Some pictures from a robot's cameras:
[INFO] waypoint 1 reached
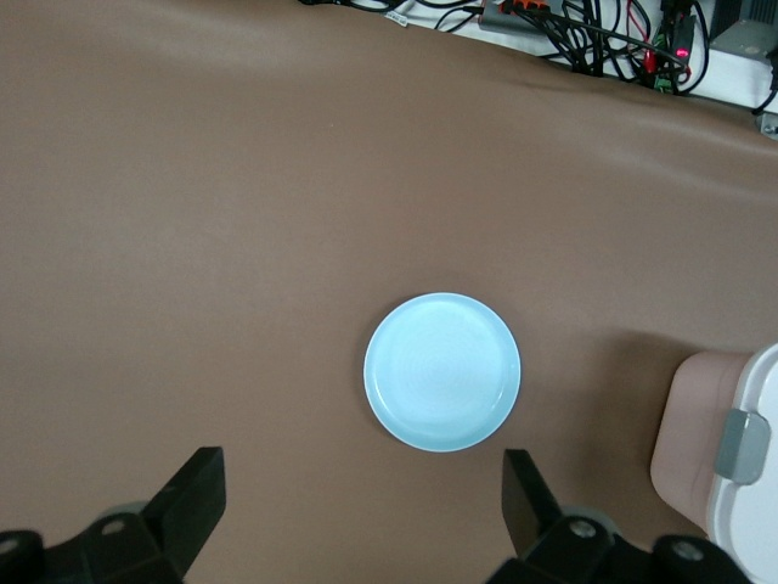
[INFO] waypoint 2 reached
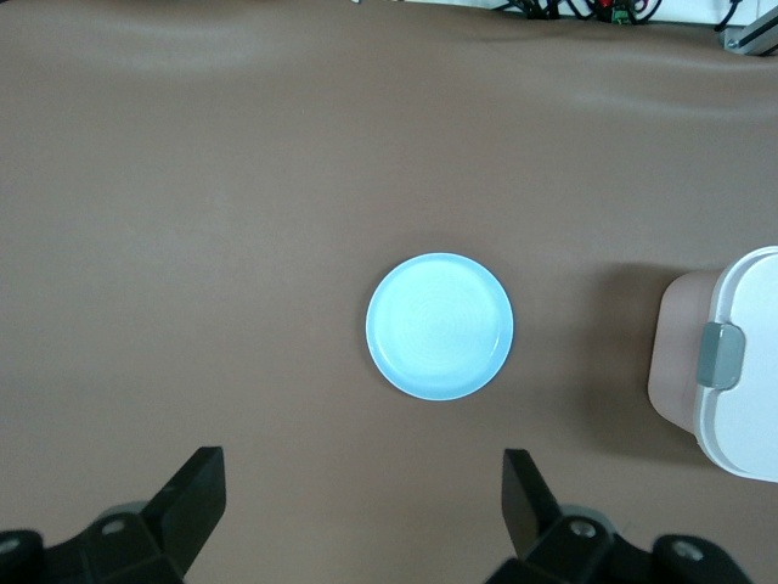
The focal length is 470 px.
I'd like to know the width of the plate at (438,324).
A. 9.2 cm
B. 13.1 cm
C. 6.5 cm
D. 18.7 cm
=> D
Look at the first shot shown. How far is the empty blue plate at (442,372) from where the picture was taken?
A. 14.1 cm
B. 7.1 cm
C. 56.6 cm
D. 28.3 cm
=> C
